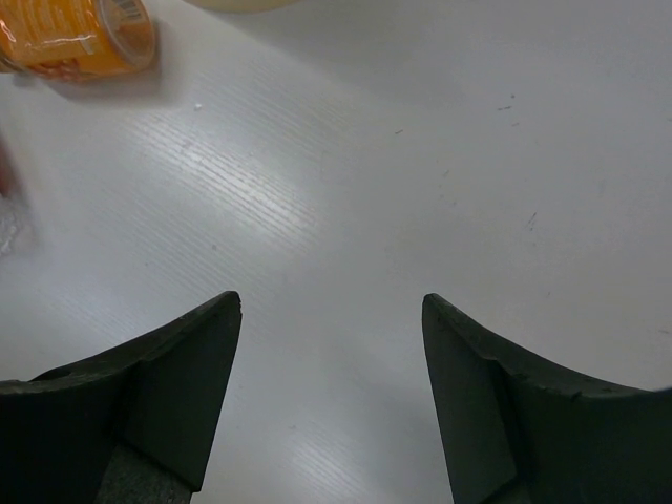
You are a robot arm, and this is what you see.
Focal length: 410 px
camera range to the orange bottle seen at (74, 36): 26 centimetres
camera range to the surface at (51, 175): 31 centimetres
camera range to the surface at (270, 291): 30 centimetres
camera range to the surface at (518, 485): 7 centimetres
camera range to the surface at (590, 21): 31 centimetres
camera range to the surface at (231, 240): 30 centimetres
